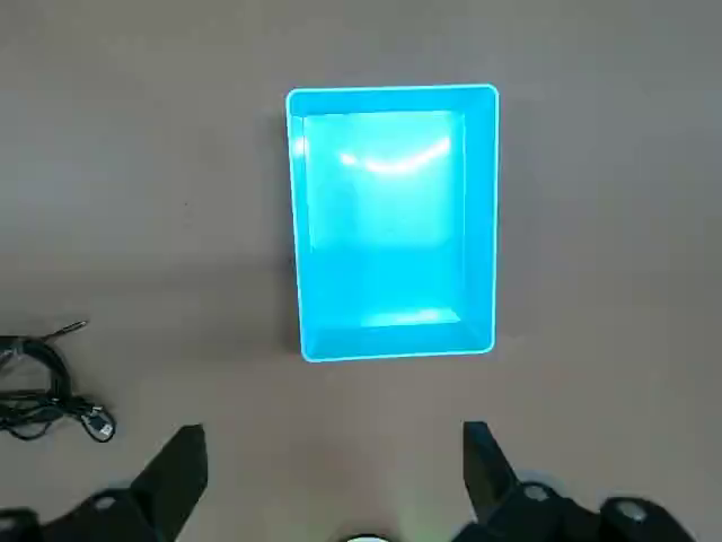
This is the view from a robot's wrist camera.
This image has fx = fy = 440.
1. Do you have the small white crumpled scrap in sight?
no
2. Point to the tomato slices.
I don't see the tomato slices anywhere in the frame.
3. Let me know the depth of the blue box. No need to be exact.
Around 24 inches.
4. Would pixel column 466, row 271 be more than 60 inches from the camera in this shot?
no
